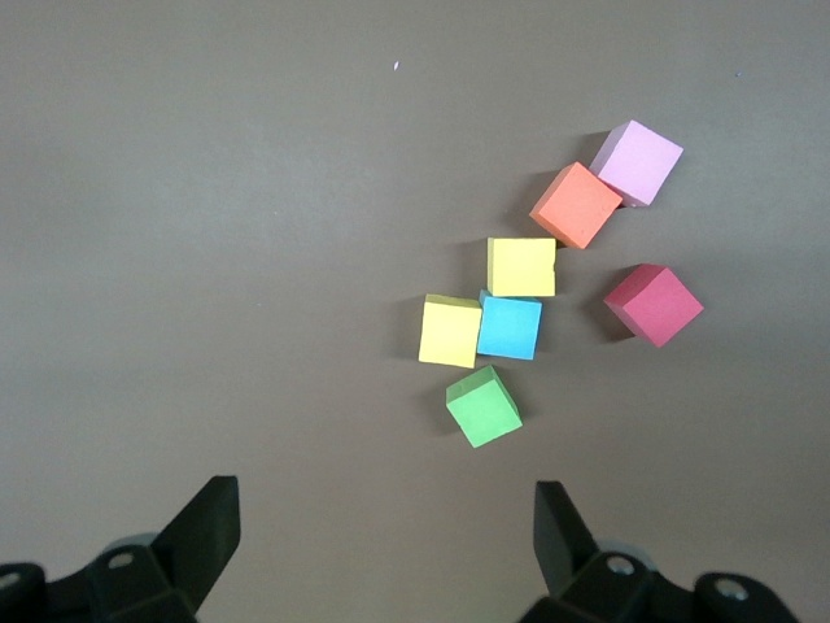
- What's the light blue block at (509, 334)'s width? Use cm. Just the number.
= 5.9
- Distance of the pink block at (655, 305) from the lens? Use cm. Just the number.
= 51.3
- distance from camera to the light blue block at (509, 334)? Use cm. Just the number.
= 52.4
